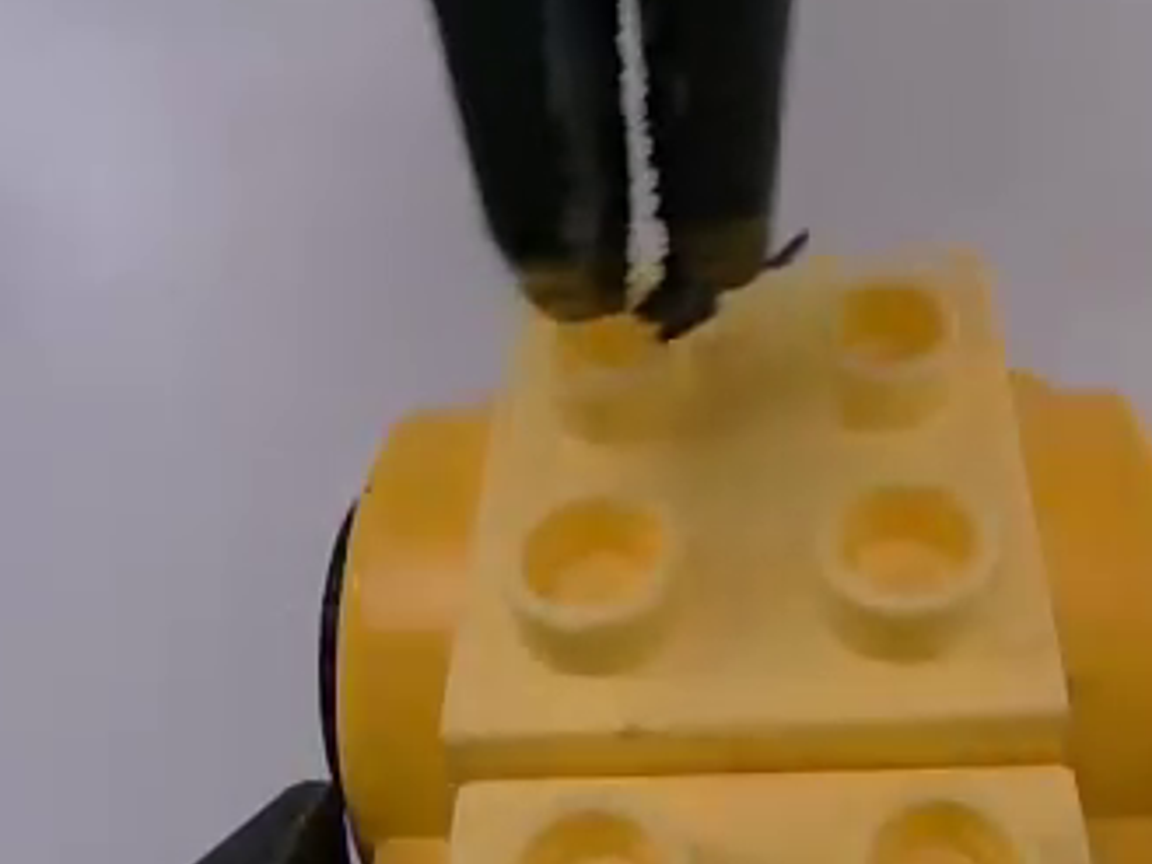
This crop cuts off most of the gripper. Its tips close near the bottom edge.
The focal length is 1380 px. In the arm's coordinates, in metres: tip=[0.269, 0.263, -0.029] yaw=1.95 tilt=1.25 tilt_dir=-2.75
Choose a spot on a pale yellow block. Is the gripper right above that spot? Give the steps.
Pale yellow block: pixel (1136, 862)
Going straight down, the gripper lands at: (795, 858)
Gap right in the image ≈ 0.021 m
Gap up in the image ≈ -0.006 m
Image right, in the arm's axes = (cos(yaw), sin(yaw)) = (cos(1.95), sin(1.95)) = (-0.370, 0.929)
Image up, in the arm's axes = (-sin(yaw), cos(yaw)) = (-0.929, -0.370)
Move = gap right · image right + gap up · image up = 0.021 · (-0.370, 0.929) + (-0.006) · (-0.929, -0.370) = (-0.002, 0.022) m
New position = tip + move = (0.269, 0.263) + (-0.002, 0.022) = (0.267, 0.285) m
Length of the move = √((-0.002)² + 0.022²) = 0.022 m
Lined up (within 0.02 m)? 0.022 ≥ 0.02, so no
